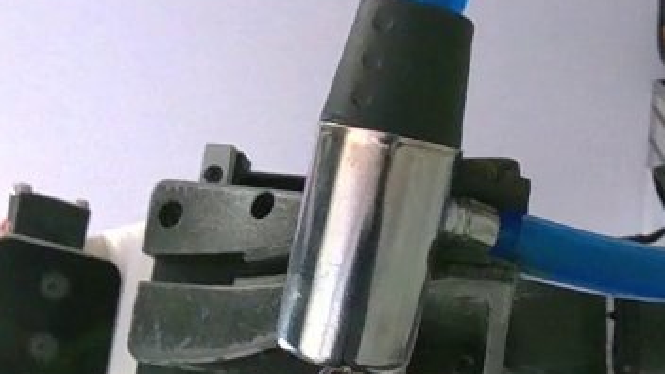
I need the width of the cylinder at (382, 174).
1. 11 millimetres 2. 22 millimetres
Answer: 2
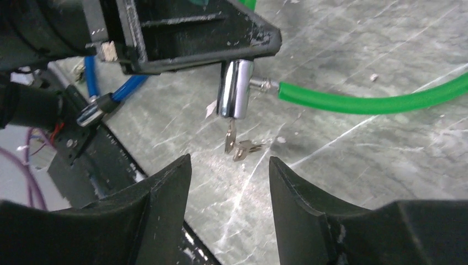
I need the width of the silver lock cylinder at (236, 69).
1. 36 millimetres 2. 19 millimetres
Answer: 2
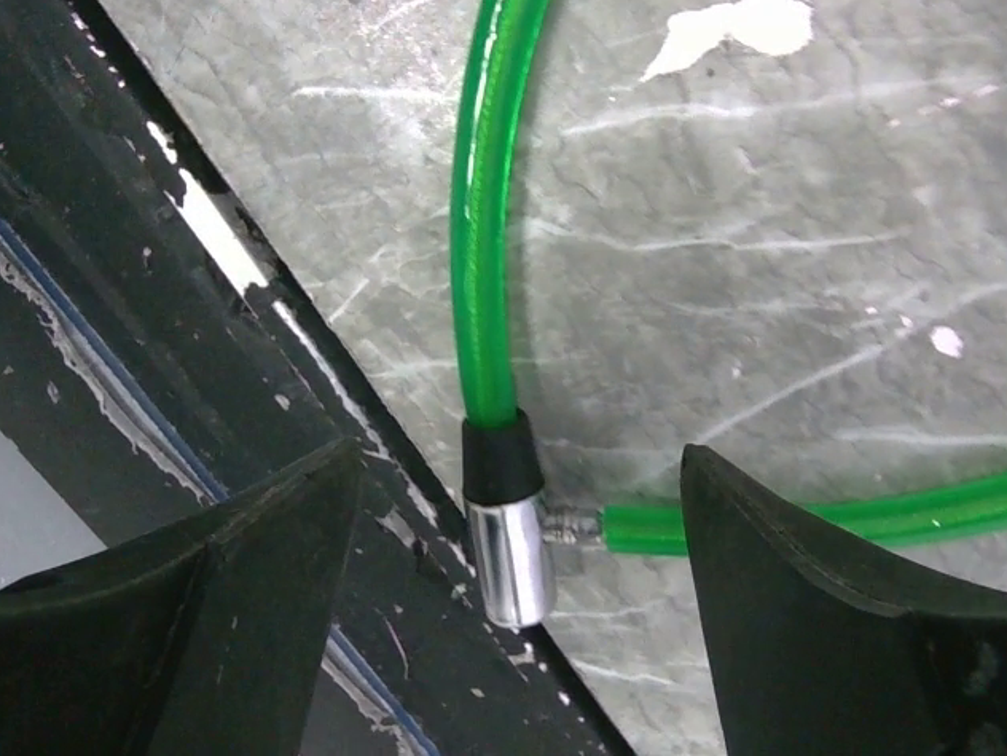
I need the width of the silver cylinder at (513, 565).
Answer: 19 millimetres
